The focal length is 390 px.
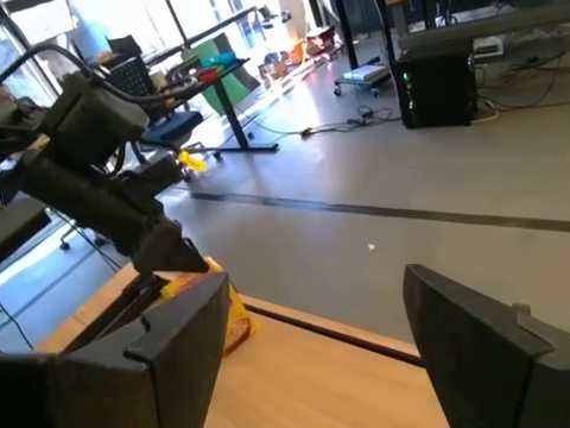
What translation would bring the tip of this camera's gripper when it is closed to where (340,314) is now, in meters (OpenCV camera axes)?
(0.234, 0.423, 1.587)

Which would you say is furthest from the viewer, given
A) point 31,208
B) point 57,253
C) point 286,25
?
point 286,25

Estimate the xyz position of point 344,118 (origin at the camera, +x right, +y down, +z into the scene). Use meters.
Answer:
(0.546, -0.870, 3.509)

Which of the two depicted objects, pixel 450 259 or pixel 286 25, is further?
pixel 286 25

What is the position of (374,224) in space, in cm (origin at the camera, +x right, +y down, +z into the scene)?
(49.4, 5.6, 212.7)

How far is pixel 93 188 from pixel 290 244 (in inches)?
74.66

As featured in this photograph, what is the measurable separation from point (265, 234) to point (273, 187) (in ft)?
1.876

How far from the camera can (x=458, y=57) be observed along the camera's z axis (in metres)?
2.474

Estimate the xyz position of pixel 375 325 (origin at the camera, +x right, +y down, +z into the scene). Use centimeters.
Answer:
(37.5, 45.8, 158.7)

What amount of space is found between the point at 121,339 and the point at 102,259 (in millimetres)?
3007

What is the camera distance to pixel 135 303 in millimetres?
738

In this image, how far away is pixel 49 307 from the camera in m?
2.477

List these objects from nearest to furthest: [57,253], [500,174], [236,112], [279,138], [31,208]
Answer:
[31,208] → [500,174] → [57,253] → [279,138] → [236,112]

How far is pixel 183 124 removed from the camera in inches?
136.11

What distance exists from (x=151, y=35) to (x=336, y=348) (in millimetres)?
4118

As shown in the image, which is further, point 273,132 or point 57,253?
point 273,132

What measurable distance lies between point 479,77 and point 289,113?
5.970 feet

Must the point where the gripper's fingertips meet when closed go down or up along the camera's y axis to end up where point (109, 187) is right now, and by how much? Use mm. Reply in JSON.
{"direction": "up", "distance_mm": 46}

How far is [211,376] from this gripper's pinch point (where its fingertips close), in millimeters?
39

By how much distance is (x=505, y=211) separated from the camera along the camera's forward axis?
186.8cm

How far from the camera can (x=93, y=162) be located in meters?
0.363

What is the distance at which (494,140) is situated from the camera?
7.831ft

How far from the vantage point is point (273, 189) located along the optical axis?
2.849 meters

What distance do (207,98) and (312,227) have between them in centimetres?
202.0

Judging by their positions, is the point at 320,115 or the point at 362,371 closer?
the point at 362,371

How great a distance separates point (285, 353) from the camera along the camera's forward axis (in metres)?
0.488

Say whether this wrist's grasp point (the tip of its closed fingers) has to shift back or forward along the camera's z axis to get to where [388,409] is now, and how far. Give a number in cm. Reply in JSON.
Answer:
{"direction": "forward", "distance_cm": 28.2}
